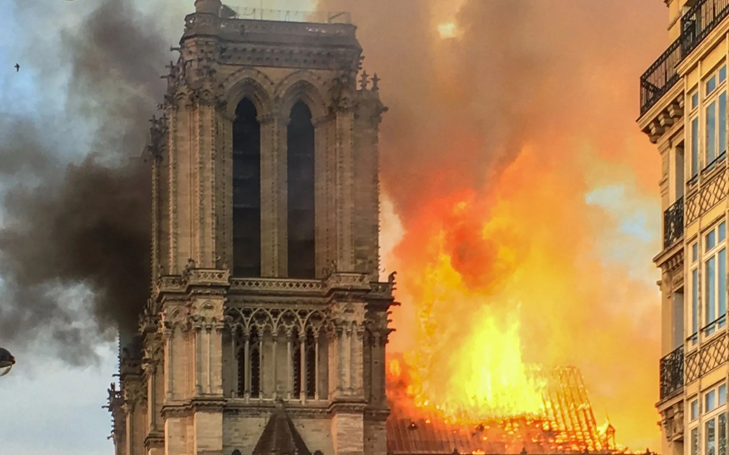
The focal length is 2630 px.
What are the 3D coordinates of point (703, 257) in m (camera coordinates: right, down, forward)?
(7.87, 0.69, 60.97)

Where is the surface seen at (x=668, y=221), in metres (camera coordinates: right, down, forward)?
(7.55, -0.15, 65.38)

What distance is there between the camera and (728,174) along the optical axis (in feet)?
197

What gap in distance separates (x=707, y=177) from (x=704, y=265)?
7.15 feet

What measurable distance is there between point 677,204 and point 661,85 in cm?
497

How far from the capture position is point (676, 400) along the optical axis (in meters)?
63.1

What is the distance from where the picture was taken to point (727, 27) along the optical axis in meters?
60.3

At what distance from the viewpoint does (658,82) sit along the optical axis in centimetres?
6931

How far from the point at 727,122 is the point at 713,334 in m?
4.87

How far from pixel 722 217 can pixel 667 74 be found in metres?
7.81

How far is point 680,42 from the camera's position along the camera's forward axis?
216 feet

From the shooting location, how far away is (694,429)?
6116 centimetres

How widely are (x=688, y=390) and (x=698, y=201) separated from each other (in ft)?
14.7

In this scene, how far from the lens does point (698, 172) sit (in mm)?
62406

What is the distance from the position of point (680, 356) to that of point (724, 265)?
14.5 ft

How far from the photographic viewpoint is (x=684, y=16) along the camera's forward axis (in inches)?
2606

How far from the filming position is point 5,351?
5241cm

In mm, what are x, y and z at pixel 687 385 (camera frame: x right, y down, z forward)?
(7595, 3711, 61812)
